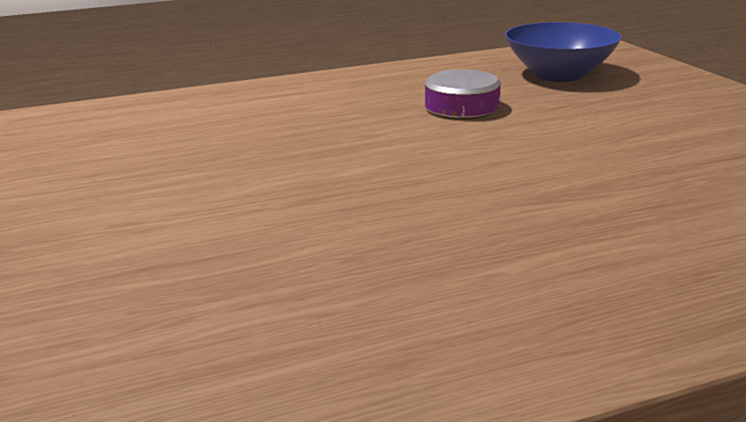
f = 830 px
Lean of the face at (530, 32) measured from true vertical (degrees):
27 deg
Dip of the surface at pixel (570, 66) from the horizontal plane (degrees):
50 deg
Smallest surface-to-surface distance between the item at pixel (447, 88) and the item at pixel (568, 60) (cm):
7.3 centimeters
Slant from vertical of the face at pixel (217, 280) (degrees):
90 deg
